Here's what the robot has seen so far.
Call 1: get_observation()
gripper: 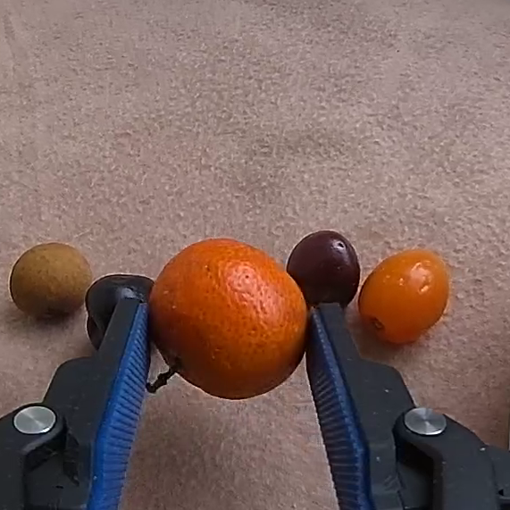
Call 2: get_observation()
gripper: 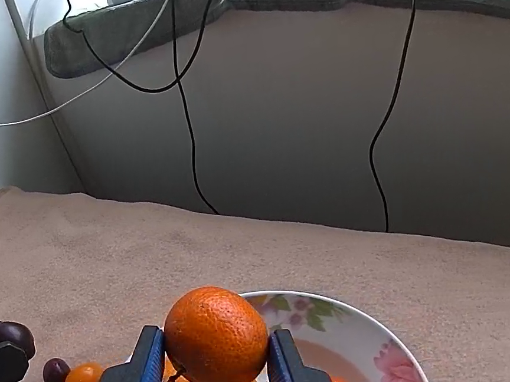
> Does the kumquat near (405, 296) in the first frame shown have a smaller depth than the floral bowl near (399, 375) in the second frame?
yes
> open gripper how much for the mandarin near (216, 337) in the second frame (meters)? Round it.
0.04 meters
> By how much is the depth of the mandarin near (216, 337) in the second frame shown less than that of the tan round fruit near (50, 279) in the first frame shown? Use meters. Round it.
0.06 meters
